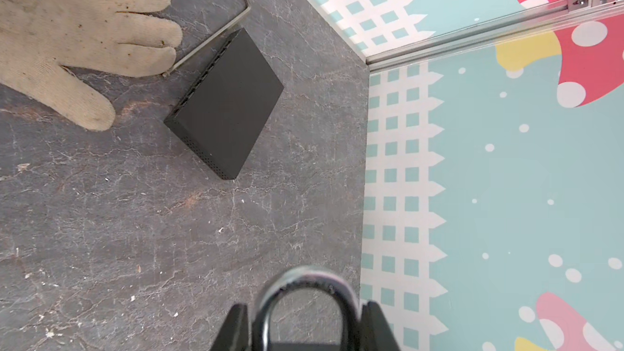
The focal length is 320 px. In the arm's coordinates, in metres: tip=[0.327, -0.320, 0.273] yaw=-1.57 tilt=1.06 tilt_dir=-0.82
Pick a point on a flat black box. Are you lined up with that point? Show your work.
Flat black box: at (228, 101)
Spot straight below the gripper: (296, 326)
Offset right in the picture ≈ 0.164 m (measured in the arm's xy plane; from this camera angle, the point appears left of the landing spot)
Offset up in the picture ≈ 0.150 m
Picture right, in the arm's axes = (cos(yaw), sin(yaw)) = (cos(-1.57), sin(-1.57)) = (0.001, -1.000)
Picture up, in the arm's axes = (-sin(yaw), cos(yaw)) = (1.000, 0.001)
Move = offset right × picture right + offset up × picture up = 0.164 × (0.001, -1.000) + 0.150 × (1.000, 0.001) = (0.150, -0.164) m
New position = tip + move = (0.327, -0.320) + (0.150, -0.164) = (0.477, -0.484) m
Length of the move = √(0.150² + (-0.164)²) = 0.222 m
Lined up (within 0.02 m)? 0.222 ≥ 0.02, so no
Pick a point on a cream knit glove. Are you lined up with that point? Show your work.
Cream knit glove: at (13, 13)
Spot straight below the gripper: (296, 326)
Offset right in the picture ≈ -0.035 m
Offset up in the picture ≈ 0.170 m
Picture right, in the arm's axes = (cos(yaw), sin(yaw)) = (cos(-1.57), sin(-1.57)) = (0.001, -1.000)
Picture up, in the arm's axes = (-sin(yaw), cos(yaw)) = (1.000, 0.001)
Move = offset right × picture right + offset up × picture up = -0.035 × (0.001, -1.000) + 0.170 × (1.000, 0.001) = (0.170, 0.035) m
New position = tip + move = (0.327, -0.320) + (0.170, 0.035) = (0.497, -0.285) m
Length of the move = √(0.170² + 0.035²) = 0.174 m
Lined up (within 0.02 m)? 0.174 ≥ 0.02, so no
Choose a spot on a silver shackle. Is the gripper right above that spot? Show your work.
Silver shackle: at (305, 276)
Spot straight below the gripper: (296, 326)
Offset right in the picture ≈ -0.010 m (measured in the arm's xy plane; from this camera angle, the point appears right of the landing spot)
Offset up in the picture ≈ 0.016 m
Picture right, in the arm's axes = (cos(yaw), sin(yaw)) = (cos(-1.57), sin(-1.57)) = (0.001, -1.000)
Picture up, in the arm's axes = (-sin(yaw), cos(yaw)) = (1.000, 0.001)
Move = offset right × picture right + offset up × picture up = -0.010 × (0.001, -1.000) + 0.016 × (1.000, 0.001) = (0.016, 0.010) m
New position = tip + move = (0.327, -0.320) + (0.016, 0.010) = (0.343, -0.310) m
Length of the move = √(0.016² + 0.010²) = 0.019 m
Lined up (within 0.02 m)? 0.019 < 0.02, so yes
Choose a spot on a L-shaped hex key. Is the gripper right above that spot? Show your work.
L-shaped hex key: at (214, 40)
Spot straight below the gripper: (296, 326)
Offset right in the picture ≈ 0.157 m (measured in the arm's xy plane; from this camera angle, the point appears left of the landing spot)
Offset up in the picture ≈ 0.229 m
Picture right, in the arm's axes = (cos(yaw), sin(yaw)) = (cos(-1.57), sin(-1.57)) = (0.001, -1.000)
Picture up, in the arm's axes = (-sin(yaw), cos(yaw)) = (1.000, 0.001)
Move = offset right × picture right + offset up × picture up = 0.157 × (0.001, -1.000) + 0.229 × (1.000, 0.001) = (0.229, -0.157) m
New position = tip + move = (0.327, -0.320) + (0.229, -0.157) = (0.556, -0.477) m
Length of the move = √(0.229² + (-0.157)²) = 0.278 m
Lined up (within 0.02 m)? 0.278 ≥ 0.02, so no
